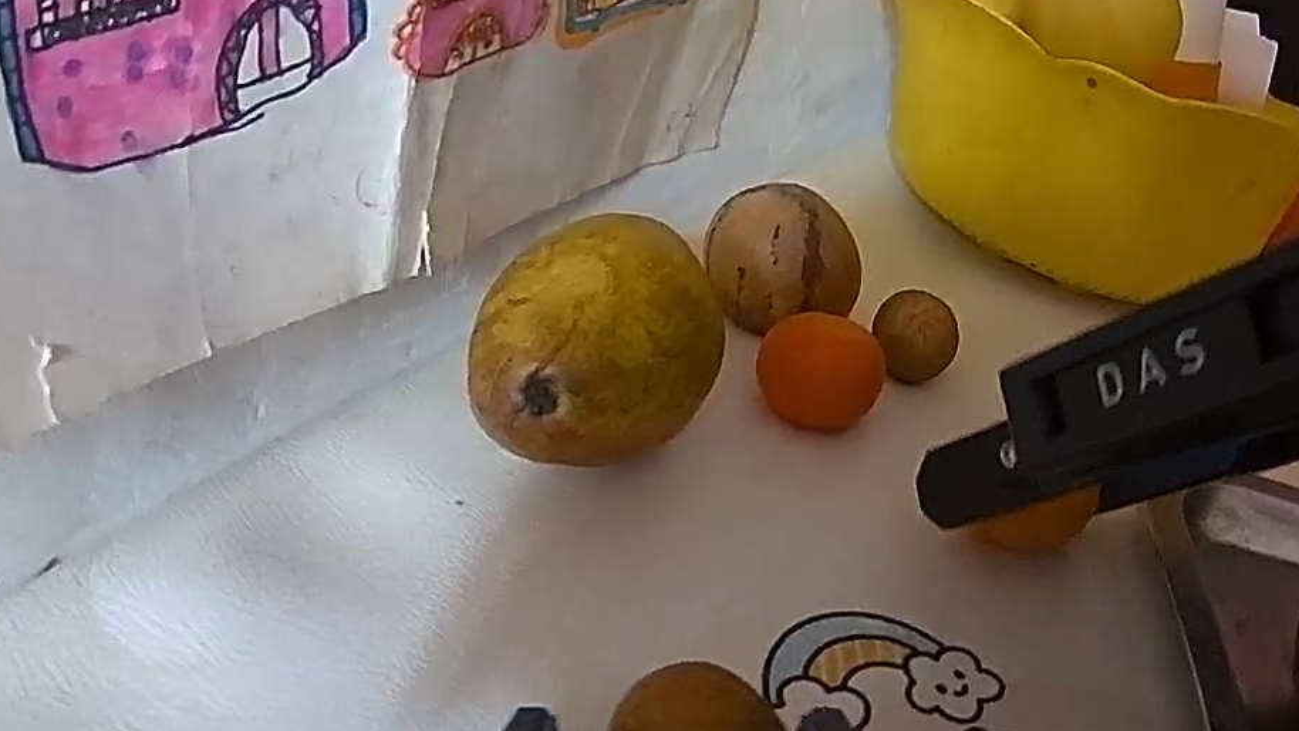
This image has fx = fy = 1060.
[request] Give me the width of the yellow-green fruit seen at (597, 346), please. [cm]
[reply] 5.8 centimeters
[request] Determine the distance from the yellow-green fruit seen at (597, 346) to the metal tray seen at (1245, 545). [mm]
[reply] 200 millimeters
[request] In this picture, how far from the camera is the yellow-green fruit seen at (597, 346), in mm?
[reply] 212 millimeters
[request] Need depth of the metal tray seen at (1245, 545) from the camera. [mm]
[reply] 277 millimeters
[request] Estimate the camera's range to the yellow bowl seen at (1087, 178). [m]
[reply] 0.351 meters
